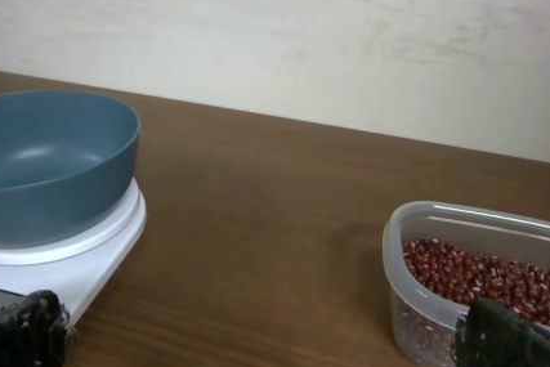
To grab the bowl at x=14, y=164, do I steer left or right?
left

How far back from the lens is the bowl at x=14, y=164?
approx. 0.379m

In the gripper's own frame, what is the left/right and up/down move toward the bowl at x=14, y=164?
left 0.232m, then down 0.088m

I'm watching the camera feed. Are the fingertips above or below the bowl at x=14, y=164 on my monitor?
below

